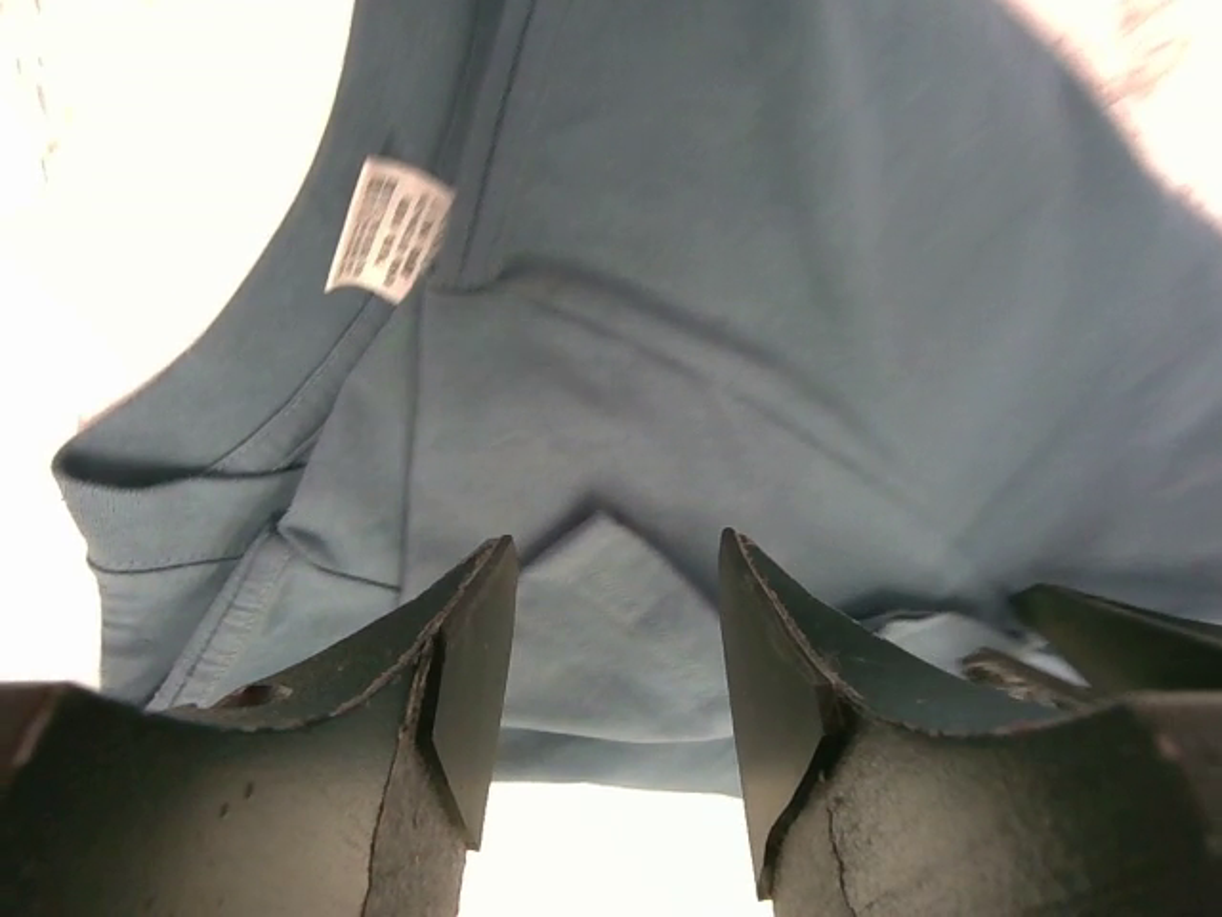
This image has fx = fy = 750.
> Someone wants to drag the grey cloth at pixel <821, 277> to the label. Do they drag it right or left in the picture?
Left.
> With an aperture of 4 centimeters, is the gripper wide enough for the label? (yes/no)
Yes.
